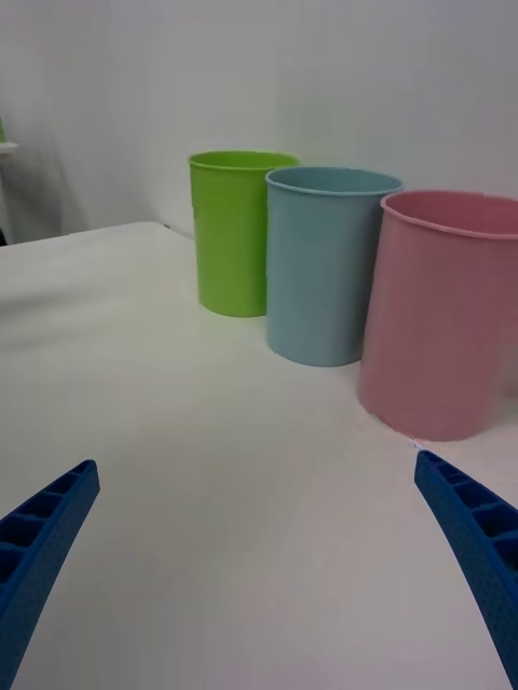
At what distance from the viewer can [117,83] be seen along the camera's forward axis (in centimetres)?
102.4

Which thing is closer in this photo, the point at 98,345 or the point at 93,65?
the point at 98,345

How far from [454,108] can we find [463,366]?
0.29 metres

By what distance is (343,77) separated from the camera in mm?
552

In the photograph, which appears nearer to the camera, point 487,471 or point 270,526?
point 270,526

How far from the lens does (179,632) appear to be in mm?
282

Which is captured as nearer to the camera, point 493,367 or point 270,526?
point 270,526

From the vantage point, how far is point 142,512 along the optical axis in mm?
362

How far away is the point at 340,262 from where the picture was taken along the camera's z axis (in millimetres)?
478

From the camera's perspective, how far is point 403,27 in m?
0.47

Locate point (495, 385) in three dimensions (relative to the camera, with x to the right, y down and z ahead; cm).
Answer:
(23.8, 3.7, 41.5)

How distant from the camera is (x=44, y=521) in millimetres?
106

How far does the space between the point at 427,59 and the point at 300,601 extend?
55.3 centimetres

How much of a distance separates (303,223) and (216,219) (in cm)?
17.6

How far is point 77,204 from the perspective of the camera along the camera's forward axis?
1556 mm

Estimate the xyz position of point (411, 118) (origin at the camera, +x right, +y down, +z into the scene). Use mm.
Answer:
(188, -276, 503)

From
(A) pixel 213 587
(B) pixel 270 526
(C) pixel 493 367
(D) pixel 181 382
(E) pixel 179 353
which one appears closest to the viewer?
(A) pixel 213 587

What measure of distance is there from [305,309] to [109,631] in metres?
0.37

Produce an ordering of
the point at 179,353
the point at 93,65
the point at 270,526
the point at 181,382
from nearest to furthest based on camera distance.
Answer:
the point at 270,526
the point at 181,382
the point at 179,353
the point at 93,65

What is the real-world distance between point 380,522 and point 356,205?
309mm

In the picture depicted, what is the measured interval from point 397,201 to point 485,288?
14.3 cm

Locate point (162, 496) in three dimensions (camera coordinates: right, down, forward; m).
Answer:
(-0.082, 0.132, 0.378)

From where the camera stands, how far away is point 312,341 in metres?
0.54
